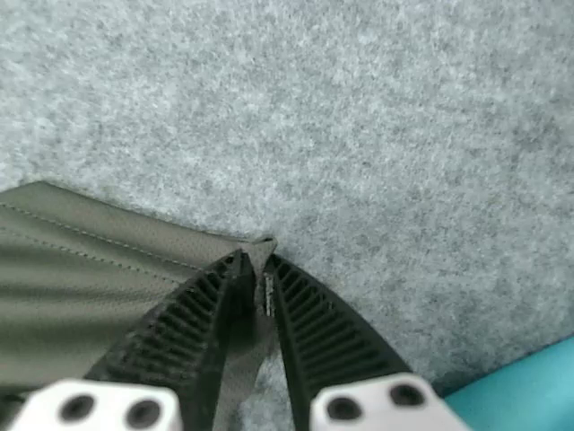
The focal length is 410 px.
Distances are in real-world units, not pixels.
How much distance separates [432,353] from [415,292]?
2.3 centimetres

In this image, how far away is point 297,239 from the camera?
0.133 meters

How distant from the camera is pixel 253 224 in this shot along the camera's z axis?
0.434 feet

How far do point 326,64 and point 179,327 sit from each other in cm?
8.7

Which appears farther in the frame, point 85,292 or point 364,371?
point 85,292

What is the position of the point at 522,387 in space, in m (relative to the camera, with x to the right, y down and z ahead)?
(0.073, 0.054, 0.124)

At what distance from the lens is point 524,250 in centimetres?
13.5

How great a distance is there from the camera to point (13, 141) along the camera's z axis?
12.7cm

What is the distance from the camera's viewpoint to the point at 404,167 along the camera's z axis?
0.428 ft

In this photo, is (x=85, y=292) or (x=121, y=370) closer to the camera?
(x=121, y=370)

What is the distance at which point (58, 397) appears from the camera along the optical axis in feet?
0.241

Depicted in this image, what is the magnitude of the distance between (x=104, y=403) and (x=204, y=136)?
3.16 inches

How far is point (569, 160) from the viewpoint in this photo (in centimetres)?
13.1

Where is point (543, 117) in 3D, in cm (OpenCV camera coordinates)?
(8.2, -2.9, 12.9)

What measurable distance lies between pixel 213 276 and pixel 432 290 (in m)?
0.073

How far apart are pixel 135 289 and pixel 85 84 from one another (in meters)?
0.065

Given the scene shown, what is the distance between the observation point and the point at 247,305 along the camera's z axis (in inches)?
4.92

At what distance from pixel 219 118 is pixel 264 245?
42mm

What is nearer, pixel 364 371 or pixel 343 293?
pixel 364 371

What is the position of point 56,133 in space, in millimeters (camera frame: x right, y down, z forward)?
(-70, -24, 127)

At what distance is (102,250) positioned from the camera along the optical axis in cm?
12.6
